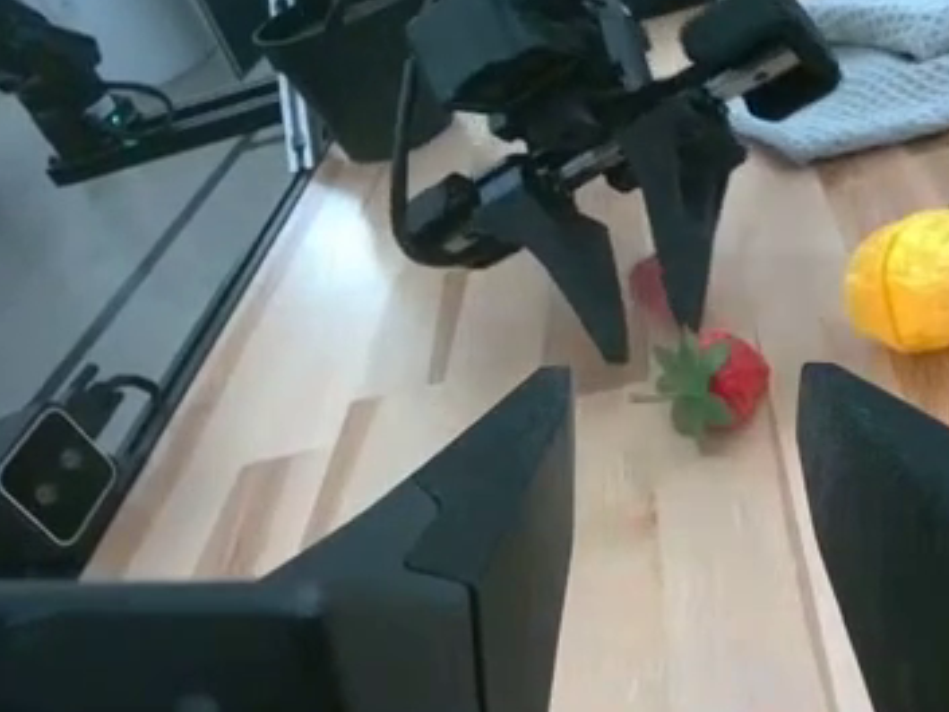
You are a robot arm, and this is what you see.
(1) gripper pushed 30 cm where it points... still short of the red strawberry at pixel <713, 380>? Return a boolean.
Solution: false
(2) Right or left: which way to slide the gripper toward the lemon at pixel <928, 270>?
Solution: right
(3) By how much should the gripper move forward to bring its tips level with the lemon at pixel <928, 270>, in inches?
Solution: approximately 6.6 in
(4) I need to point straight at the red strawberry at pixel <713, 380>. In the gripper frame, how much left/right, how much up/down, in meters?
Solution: right by 0.026 m; down by 0.092 m
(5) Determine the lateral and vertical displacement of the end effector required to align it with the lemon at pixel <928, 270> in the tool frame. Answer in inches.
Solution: right by 3.7 in; down by 2.0 in
